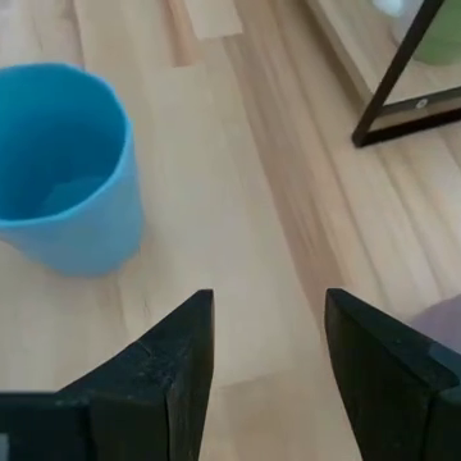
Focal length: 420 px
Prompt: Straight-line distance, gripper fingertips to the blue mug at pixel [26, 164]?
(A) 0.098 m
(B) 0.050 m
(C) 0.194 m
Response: C

